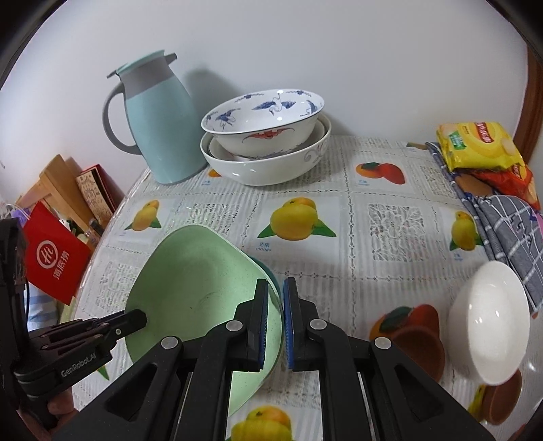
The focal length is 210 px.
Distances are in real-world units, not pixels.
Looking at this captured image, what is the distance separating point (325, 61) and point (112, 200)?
74.9 cm

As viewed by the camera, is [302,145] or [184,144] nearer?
[302,145]

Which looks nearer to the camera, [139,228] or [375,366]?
[375,366]

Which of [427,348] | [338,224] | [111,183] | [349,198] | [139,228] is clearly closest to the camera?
[427,348]

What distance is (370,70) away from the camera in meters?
0.262

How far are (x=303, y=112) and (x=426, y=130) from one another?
27.6 cm

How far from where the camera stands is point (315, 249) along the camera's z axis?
224mm

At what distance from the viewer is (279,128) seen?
0.699 feet

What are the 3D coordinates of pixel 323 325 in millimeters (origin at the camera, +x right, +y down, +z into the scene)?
(20, 39, 78)

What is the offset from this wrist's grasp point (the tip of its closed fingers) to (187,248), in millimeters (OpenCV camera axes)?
(-81, -21, 47)

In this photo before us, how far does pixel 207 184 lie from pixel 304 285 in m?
0.227

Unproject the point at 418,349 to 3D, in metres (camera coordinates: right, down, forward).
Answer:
(0.122, 0.101, 0.127)

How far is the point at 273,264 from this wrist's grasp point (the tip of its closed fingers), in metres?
0.090

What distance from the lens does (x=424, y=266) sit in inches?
7.52

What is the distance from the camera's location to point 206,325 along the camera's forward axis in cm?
16.3

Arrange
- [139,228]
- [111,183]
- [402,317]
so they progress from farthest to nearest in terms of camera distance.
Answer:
1. [111,183]
2. [139,228]
3. [402,317]

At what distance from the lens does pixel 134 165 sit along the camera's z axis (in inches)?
18.99

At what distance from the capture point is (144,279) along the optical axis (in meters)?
0.166

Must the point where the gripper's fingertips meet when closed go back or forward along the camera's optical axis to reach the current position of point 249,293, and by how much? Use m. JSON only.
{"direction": "forward", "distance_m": 0.035}

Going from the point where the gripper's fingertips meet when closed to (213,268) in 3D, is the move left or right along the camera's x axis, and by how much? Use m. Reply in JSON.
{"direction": "left", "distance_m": 0.055}

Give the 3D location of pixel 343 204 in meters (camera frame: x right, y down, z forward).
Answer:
(0.086, -0.035, 0.255)

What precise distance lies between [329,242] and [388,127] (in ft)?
0.994

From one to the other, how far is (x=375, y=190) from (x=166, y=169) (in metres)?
0.340

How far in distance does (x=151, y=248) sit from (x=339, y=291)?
249mm

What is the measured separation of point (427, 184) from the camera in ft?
0.871

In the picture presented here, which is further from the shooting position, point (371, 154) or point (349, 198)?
point (371, 154)

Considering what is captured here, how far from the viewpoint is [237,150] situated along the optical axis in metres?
0.248
